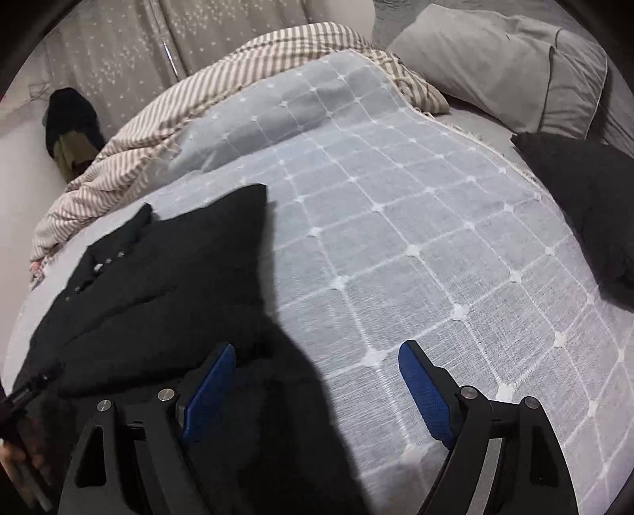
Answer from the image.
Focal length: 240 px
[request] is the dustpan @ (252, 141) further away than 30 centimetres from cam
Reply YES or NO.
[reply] Not in frame
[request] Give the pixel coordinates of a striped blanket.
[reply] (159, 131)
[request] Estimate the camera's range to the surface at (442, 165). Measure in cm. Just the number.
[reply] 28.5
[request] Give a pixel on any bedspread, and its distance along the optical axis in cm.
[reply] (396, 238), 22.1 centimetres
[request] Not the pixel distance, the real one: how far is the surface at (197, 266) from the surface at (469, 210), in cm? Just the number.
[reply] 27.7
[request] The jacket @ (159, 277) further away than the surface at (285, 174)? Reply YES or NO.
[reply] NO
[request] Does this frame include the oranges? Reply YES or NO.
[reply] NO
